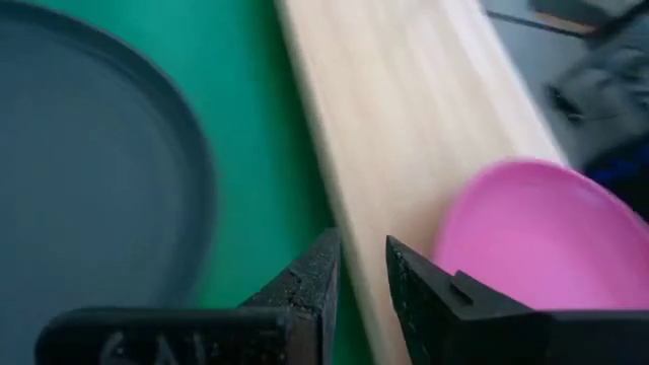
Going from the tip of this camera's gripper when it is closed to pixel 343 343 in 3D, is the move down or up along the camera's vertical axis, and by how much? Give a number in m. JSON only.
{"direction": "down", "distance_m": 0.061}

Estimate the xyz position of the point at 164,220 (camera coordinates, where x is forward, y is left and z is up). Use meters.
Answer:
(0.153, 0.075, -0.017)

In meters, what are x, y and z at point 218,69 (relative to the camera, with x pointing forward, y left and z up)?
(0.200, 0.066, 0.070)

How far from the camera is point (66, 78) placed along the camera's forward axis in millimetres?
161

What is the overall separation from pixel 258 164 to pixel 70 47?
11.2cm

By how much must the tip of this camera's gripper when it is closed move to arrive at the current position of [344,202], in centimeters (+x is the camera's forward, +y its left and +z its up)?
(4.6, 0.2, 1.0)

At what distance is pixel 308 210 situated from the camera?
0.185 m

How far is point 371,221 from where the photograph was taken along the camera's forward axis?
0.157 meters

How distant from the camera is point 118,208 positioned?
147mm

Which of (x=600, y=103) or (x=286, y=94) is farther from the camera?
(x=600, y=103)

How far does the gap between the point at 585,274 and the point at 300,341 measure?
0.694 feet

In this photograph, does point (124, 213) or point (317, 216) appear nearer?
point (124, 213)

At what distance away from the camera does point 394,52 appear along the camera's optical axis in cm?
21.1

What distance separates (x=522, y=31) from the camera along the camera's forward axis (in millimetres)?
2071

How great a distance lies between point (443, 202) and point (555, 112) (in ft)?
6.722

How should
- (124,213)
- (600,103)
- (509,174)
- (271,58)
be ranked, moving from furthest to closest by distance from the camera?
(600,103), (271,58), (509,174), (124,213)

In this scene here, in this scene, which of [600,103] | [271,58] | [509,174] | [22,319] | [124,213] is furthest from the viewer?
[600,103]

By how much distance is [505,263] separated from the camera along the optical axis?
172mm

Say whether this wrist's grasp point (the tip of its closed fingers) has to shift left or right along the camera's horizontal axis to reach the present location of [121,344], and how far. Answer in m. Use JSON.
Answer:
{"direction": "left", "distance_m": 0.034}

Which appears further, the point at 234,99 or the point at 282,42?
the point at 282,42

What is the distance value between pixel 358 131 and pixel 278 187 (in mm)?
54

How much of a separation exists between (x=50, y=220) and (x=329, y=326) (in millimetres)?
131

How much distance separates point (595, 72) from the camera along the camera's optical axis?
6.127 feet

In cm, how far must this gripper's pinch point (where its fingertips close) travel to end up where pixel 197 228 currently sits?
8.3

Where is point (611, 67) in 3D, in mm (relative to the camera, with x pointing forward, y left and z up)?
(1810, -1595, 649)

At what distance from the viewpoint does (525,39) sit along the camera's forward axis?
2.039m

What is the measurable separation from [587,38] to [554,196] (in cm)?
291.0
